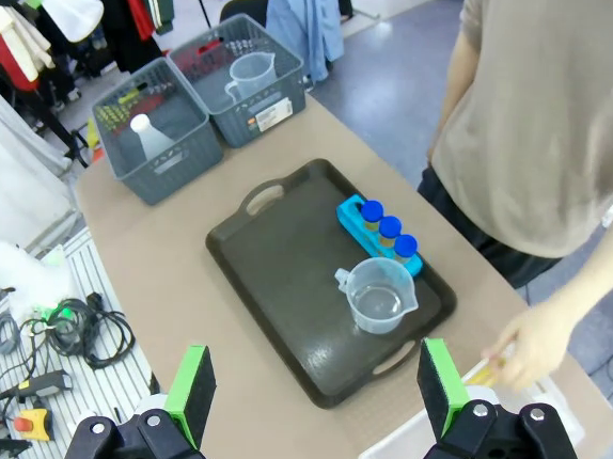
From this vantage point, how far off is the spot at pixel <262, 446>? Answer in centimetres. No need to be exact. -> ~56 centimetres
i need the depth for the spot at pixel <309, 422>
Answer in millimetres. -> ~568 millimetres
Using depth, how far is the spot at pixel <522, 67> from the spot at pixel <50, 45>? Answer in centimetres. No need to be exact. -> ~191 centimetres
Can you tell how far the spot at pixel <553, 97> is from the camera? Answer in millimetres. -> ~422 millimetres
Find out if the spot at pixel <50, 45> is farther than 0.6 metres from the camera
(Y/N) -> Y
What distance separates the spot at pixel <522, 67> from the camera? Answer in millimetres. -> ~441 millimetres
